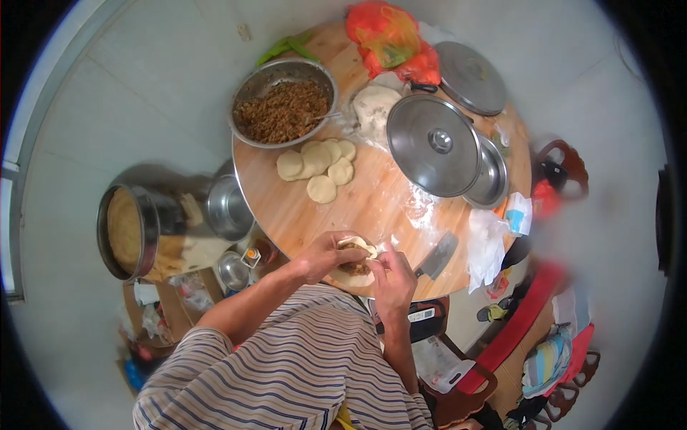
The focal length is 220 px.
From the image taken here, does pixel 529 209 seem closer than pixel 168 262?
Yes

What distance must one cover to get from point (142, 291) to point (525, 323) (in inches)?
109.34

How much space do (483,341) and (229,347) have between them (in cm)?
189.1

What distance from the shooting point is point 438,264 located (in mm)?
697

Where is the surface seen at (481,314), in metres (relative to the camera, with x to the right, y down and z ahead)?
(1.177, 0.761, 1.372)

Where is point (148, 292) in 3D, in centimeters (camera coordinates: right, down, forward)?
(-126.9, 49.3, 102.5)

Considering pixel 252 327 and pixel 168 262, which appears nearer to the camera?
pixel 252 327

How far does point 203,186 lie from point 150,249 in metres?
0.586

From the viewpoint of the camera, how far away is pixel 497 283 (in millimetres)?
1106

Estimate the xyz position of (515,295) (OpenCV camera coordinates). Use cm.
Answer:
(156.6, 66.1, 135.8)

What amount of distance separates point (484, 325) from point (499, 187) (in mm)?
1316

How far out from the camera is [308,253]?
1.177 feet

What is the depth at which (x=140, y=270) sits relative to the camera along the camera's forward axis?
0.544 m

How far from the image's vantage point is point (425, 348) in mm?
880

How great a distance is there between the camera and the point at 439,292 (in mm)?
702

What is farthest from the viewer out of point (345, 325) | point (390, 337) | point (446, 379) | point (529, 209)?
point (446, 379)

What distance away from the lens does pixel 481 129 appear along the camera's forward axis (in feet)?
2.444

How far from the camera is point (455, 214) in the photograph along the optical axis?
726 millimetres

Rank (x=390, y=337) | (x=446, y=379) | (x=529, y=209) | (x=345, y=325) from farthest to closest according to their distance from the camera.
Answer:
(x=446, y=379), (x=529, y=209), (x=345, y=325), (x=390, y=337)

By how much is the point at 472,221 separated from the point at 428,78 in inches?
23.24

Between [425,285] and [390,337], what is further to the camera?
[425,285]

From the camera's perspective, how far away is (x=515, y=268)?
4.136 feet

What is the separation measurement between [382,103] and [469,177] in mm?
387
